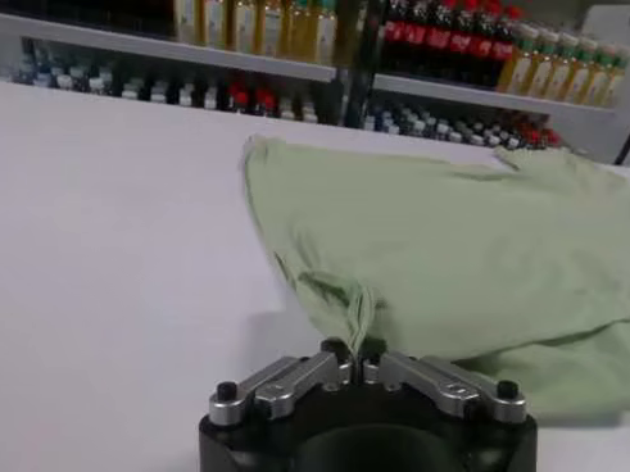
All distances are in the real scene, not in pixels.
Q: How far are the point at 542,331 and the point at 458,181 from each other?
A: About 227mm
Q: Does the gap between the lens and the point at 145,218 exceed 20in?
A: No
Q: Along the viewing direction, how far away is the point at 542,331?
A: About 267mm
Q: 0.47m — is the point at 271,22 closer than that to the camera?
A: No
